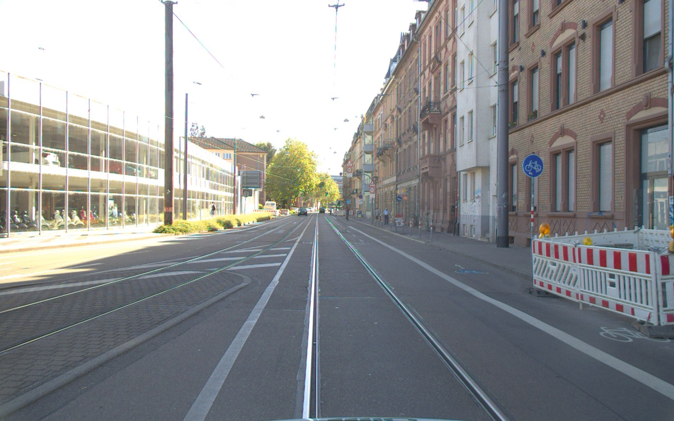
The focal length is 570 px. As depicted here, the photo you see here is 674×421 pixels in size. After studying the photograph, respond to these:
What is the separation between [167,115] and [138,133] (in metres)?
6.51

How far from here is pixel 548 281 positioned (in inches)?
432

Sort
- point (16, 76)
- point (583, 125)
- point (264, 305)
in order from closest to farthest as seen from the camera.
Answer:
point (264, 305) → point (583, 125) → point (16, 76)

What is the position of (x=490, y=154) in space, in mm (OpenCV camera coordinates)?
(6989, -2362, 26804)

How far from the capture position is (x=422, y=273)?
44.4ft

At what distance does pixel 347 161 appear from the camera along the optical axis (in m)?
58.0

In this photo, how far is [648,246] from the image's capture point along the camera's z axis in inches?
299

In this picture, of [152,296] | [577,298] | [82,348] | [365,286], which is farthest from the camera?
[365,286]

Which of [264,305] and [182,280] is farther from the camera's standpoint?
[182,280]

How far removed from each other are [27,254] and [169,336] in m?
14.9

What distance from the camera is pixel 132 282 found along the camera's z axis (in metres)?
11.0

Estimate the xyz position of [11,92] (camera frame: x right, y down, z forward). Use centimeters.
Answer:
(-1501, -494, 2571)

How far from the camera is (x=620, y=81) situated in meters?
15.3

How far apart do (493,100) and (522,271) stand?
13.8 m

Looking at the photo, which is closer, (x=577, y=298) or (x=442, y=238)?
(x=577, y=298)

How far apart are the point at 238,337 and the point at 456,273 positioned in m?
8.43

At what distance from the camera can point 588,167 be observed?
17.1m

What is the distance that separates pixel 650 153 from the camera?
47.2ft

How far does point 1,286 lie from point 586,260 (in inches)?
406

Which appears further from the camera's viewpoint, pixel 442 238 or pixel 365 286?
pixel 442 238

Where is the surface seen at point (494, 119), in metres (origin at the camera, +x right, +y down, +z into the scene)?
(7.15, -3.97, 26.78)

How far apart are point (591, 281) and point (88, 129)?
33.3m

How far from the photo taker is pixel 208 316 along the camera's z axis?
7.86 metres
